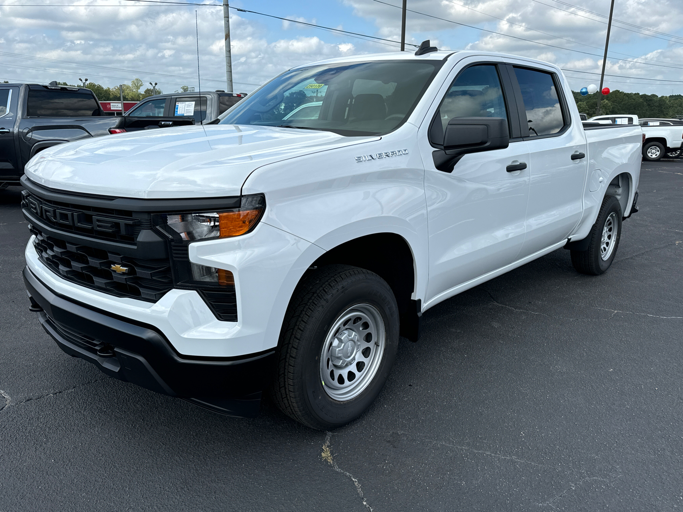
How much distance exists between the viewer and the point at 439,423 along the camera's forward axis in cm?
284

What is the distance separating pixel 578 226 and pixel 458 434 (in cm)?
272

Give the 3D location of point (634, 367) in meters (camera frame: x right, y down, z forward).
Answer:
(1.90, 0.72, 3.49)

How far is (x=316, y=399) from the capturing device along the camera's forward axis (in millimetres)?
2535

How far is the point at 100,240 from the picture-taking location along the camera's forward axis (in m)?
2.24

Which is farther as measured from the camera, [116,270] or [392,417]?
[392,417]

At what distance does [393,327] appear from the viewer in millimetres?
2904

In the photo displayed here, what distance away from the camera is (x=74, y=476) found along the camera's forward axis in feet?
7.81

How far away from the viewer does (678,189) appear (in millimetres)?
12742

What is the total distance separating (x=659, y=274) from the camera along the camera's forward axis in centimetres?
554

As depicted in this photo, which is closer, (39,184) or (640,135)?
(39,184)

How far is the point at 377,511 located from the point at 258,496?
0.51 meters

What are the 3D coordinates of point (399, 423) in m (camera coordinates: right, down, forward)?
(0.30, 0.88, 2.83)

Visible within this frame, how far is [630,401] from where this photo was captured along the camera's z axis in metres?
3.05

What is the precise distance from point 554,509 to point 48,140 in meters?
8.71

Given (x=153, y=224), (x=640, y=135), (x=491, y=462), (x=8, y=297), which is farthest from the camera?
(x=640, y=135)

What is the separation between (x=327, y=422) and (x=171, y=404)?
933mm

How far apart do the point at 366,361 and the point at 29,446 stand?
1.69 meters

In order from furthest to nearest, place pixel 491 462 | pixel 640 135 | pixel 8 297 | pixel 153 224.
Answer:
pixel 640 135 > pixel 8 297 > pixel 491 462 > pixel 153 224

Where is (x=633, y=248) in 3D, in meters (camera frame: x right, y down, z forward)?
(3.63, -0.09, 6.70)

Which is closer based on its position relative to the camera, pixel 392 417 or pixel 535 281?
pixel 392 417

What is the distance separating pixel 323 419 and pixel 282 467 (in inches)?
11.4

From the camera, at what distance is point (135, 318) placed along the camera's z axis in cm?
217
